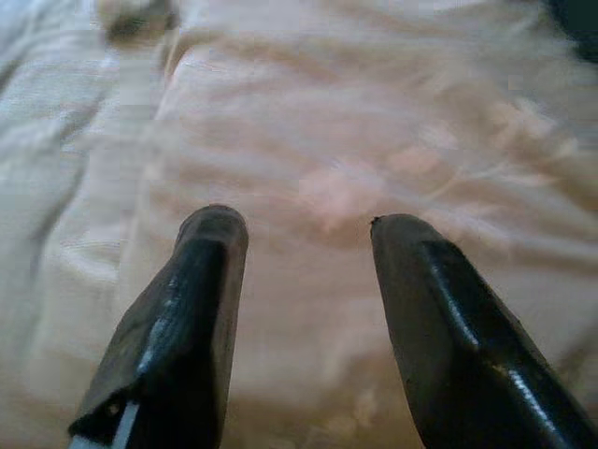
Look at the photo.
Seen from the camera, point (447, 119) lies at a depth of 266 mm.
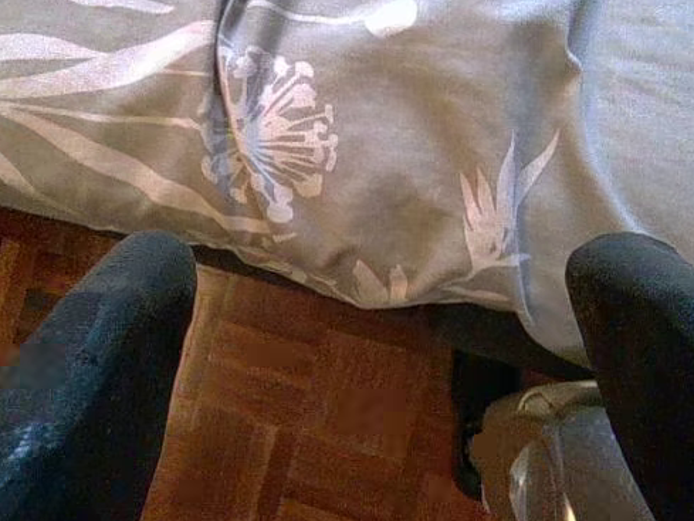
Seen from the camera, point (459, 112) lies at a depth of 224 mm.
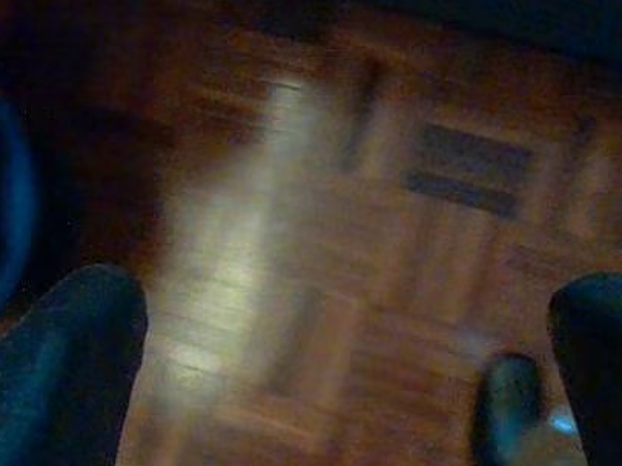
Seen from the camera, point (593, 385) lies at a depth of 88 mm.
